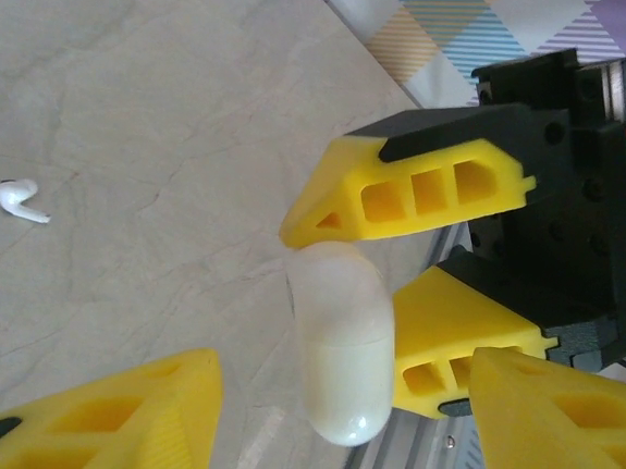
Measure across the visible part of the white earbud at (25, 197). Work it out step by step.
Real size: about 2.5 cm
Endpoints: (25, 179), (25, 219)
Size in the image = 219 - 179 = 40 px
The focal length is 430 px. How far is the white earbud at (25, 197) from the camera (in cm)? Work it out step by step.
Depth = focal length * real size / size in the image = 430 * 2.5 / 40 = 26.9 cm
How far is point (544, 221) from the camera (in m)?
0.132
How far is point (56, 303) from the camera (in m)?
0.247
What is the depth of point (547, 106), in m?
0.127
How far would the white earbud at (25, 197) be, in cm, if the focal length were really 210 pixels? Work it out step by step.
Depth = focal length * real size / size in the image = 210 * 2.5 / 40 = 13.1 cm
